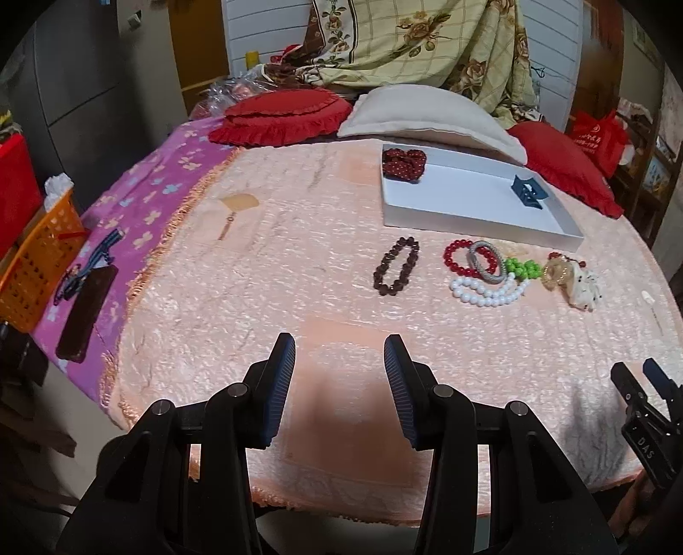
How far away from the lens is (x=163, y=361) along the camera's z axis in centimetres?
20.6

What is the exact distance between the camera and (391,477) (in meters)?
0.150

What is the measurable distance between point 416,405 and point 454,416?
0.012 meters

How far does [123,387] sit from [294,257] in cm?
23.2

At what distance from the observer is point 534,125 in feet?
1.633

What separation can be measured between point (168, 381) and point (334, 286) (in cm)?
19.0

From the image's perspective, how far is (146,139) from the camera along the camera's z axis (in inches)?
47.20

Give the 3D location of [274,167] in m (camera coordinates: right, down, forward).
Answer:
(-0.116, -0.204, 0.437)

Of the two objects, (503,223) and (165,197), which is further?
(165,197)

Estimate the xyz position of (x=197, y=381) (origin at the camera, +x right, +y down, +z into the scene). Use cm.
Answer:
(-12.4, 9.0, 19.6)

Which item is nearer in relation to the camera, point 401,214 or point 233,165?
point 401,214

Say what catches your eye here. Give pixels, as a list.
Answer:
- dark bead bracelet (396,266)
- orange basket (36,265)

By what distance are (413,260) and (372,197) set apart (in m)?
0.130

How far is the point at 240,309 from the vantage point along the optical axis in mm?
246

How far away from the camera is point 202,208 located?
367 mm

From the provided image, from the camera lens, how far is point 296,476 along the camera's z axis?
15.2cm

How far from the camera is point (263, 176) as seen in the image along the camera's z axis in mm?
416

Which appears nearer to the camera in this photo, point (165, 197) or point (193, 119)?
point (165, 197)
